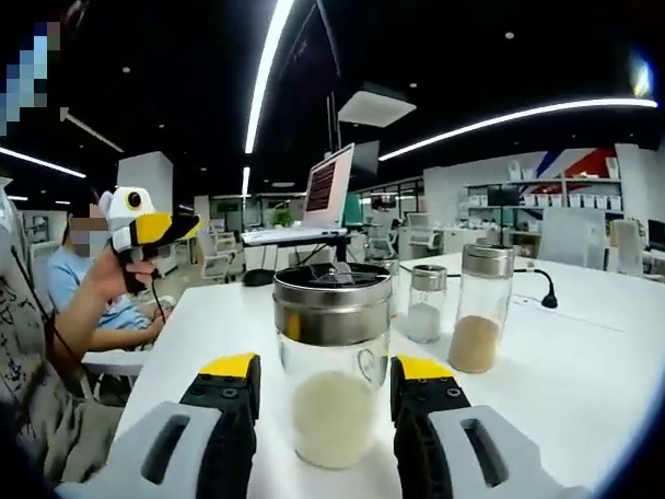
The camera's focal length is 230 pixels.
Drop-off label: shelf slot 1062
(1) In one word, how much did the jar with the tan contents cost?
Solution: Unknown
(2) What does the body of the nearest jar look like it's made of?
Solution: Clear glass or plastic
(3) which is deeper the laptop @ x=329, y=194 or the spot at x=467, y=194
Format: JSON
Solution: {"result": "spot at x=467, y=194"}
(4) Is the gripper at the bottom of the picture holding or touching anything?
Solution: It's around a clear, metal-lidded jar, perhaps touching it
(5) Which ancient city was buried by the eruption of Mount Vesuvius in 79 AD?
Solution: The Roman city of Pompeii was buried by that eruption.
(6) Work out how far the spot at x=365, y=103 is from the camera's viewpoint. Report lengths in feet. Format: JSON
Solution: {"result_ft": 8.7}
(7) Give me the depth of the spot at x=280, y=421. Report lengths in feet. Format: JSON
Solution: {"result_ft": 0.4}
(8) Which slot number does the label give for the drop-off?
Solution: Slot 1062
